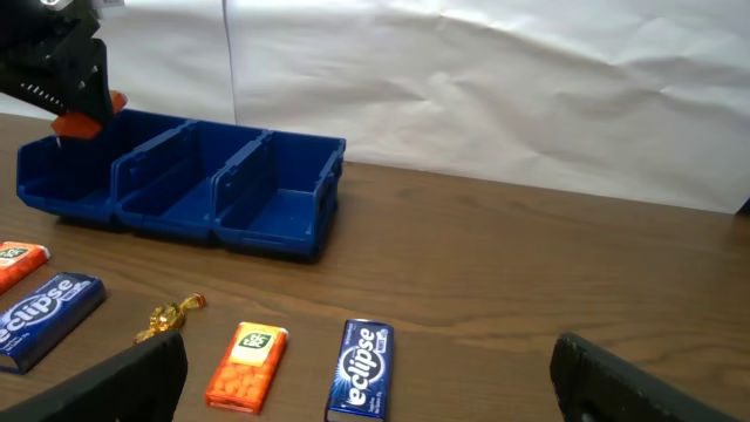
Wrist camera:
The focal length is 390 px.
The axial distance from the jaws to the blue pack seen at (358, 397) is 8.4 cm.
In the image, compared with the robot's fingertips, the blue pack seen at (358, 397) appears lower.
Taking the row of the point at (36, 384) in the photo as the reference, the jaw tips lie above it.
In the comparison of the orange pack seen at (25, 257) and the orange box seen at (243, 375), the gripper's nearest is the orange box.
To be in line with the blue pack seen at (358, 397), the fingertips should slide 1.1 cm left.
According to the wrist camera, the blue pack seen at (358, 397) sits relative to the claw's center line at 14.2 cm down.
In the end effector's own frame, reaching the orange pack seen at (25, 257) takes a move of 30.9 cm left, 11.8 cm down and 19.7 cm forward.
